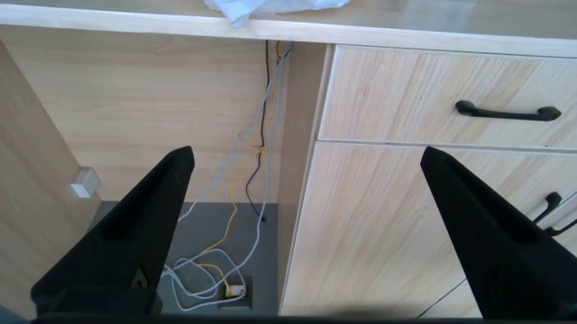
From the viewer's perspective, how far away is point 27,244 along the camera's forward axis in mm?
846

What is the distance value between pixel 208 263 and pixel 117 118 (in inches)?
22.61

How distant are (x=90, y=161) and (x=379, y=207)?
1.022 meters

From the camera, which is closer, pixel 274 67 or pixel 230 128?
pixel 274 67

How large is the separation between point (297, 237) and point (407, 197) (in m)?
0.204

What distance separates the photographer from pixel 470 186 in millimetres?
104

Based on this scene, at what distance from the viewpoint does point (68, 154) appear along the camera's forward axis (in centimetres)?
98.8

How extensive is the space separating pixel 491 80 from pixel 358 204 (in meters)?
0.246

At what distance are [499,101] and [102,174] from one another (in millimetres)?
1204

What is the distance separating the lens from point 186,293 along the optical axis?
1.024 metres

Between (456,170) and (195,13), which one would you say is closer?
(456,170)

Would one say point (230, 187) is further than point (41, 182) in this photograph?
Yes

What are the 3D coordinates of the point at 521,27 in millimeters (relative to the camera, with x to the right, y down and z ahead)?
(228, -142, 299)

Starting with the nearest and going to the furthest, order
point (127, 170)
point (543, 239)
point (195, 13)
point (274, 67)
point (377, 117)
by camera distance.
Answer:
point (543, 239) < point (195, 13) < point (377, 117) < point (274, 67) < point (127, 170)

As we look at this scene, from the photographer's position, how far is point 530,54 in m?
0.302

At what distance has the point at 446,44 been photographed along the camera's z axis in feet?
0.945

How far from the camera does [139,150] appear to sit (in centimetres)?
103.2

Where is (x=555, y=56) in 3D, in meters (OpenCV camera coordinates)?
(0.265, -0.115, 0.304)

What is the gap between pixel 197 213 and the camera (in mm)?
1205

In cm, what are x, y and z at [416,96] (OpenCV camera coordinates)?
(13.9, -8.1, 33.2)

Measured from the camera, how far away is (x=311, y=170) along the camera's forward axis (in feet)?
1.359

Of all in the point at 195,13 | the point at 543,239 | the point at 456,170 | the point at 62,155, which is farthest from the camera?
the point at 62,155

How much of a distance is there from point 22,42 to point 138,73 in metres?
0.270
